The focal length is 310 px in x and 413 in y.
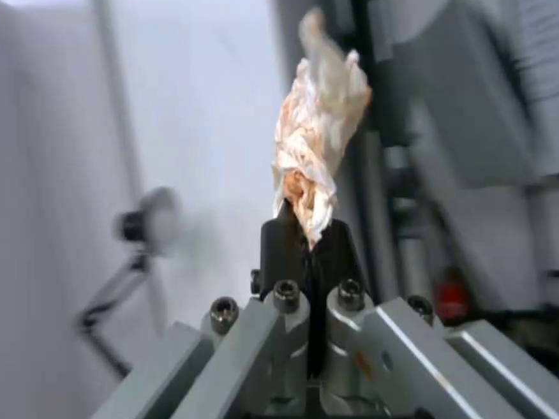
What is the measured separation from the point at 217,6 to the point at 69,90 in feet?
1.828

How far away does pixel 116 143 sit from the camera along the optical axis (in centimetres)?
93.7

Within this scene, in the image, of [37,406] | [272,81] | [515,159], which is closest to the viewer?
[272,81]

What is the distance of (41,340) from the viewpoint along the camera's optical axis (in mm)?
995

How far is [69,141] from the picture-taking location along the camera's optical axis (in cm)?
99.3

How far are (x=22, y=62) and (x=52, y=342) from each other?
2.324 ft

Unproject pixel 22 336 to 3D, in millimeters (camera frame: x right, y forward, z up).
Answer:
(-795, 936, -295)

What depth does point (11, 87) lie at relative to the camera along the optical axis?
994 millimetres

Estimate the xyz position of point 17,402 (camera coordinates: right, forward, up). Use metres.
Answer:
(-0.777, 0.897, -0.430)

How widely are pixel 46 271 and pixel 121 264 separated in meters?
0.286

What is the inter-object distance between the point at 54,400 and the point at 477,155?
190.3cm

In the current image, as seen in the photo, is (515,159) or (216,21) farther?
(515,159)

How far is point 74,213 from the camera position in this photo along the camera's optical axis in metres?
1.034

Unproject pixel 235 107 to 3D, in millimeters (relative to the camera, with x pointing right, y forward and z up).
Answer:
(-111, 775, 190)

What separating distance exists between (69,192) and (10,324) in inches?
13.35

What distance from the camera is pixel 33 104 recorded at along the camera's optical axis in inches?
39.90

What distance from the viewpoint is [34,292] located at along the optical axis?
991 millimetres

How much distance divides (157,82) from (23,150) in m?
0.541

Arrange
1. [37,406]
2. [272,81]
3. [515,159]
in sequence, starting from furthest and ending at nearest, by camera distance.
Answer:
[515,159], [37,406], [272,81]

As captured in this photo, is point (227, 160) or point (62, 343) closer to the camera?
point (227, 160)

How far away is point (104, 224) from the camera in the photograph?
1001 mm

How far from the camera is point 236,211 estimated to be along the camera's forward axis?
2.667 feet
